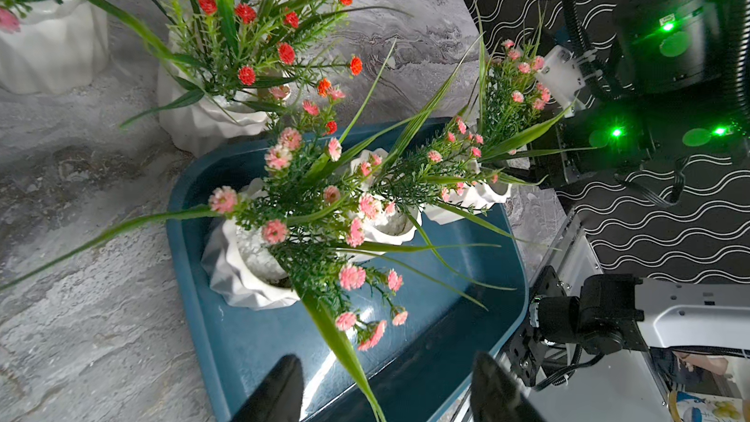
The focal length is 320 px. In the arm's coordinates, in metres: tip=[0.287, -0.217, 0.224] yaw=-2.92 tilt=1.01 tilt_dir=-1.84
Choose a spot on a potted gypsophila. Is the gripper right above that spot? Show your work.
Potted gypsophila: pixel (234, 59)
Spot straight below the gripper: (233, 350)
Offset right in the image ~ -0.051 m
Offset up in the image ~ 0.147 m
Image right, in the arm's axes = (cos(yaw), sin(yaw)) = (cos(-2.92), sin(-2.92)) = (-0.976, -0.220)
Image up, in the arm's axes = (-sin(yaw), cos(yaw)) = (0.220, -0.976)
Move = offset right * image right + offset up * image up = -0.051 * (-0.976, -0.220) + 0.147 * (0.220, -0.976) = (0.082, -0.132) m
Goal = tip + move = (0.287, -0.217) + (0.082, -0.132) = (0.369, -0.349) m
Length of the move = sqrt(0.082**2 + (-0.132)**2) = 0.155 m
Lined up (within 0.02 m)? 0.155 >= 0.02, so no
